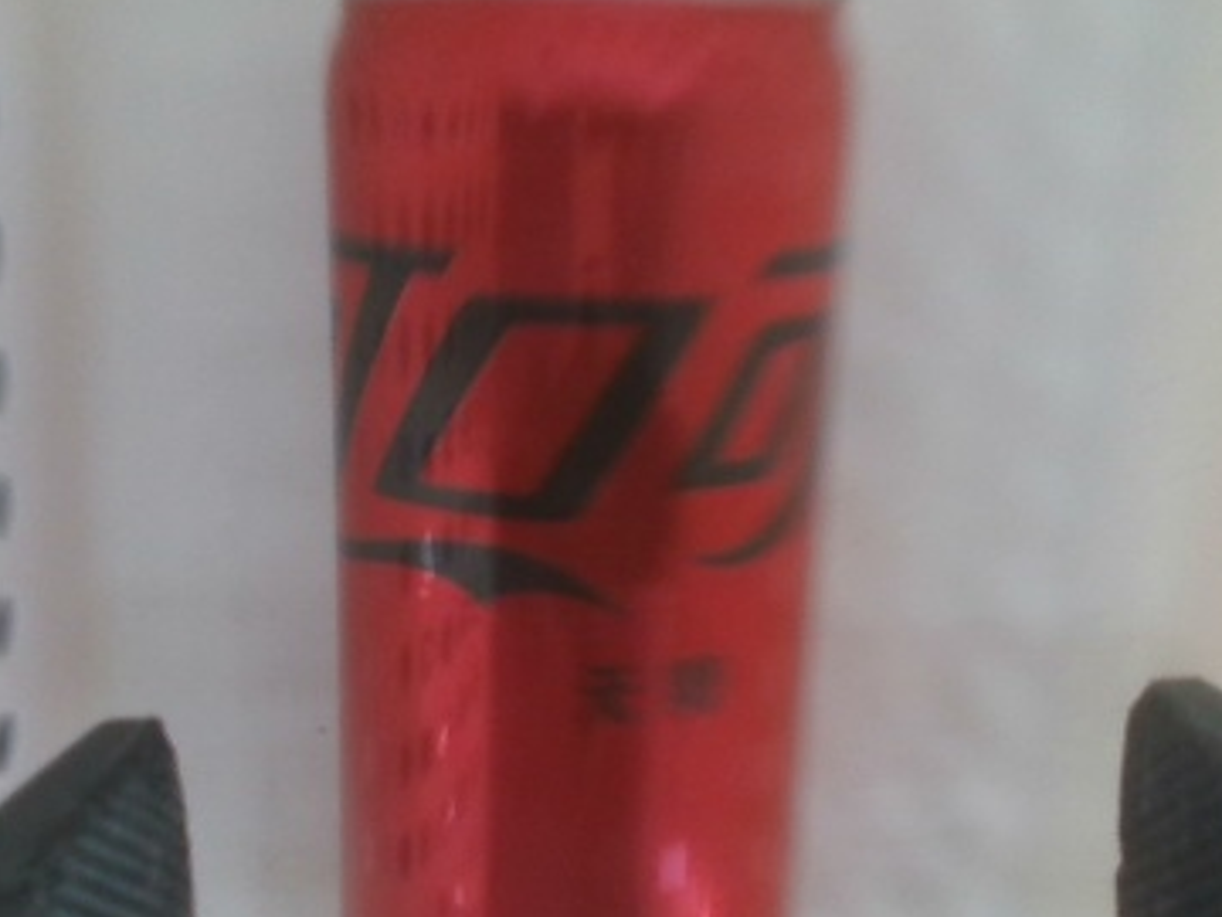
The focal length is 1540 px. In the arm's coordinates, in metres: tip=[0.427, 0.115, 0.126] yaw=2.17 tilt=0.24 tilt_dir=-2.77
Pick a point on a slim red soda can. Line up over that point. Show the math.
Slim red soda can: pixel (585, 463)
Spot straight below the gripper: (628, 657)
Gap right in the picture ≈ -0.004 m
Gap up in the picture ≈ 0.022 m
Picture right, in the arm's axes = (cos(yaw), sin(yaw)) = (cos(2.17), sin(2.17)) = (-0.564, 0.826)
Picture up, in the arm's axes = (-sin(yaw), cos(yaw)) = (-0.826, -0.564)
Move = gap right × picture right + gap up × picture up = -0.004 × (-0.564, 0.826) + 0.022 × (-0.826, -0.564) = (-0.016, -0.016) m
New position = tip + move = (0.427, 0.115) + (-0.016, -0.016) = (0.411, 0.099) m
Length of the move = √((-0.016)² + (-0.016)²) = 0.023 m
Lined up to begin with (within 0.02 m)? 0.023 ≥ 0.02, so no
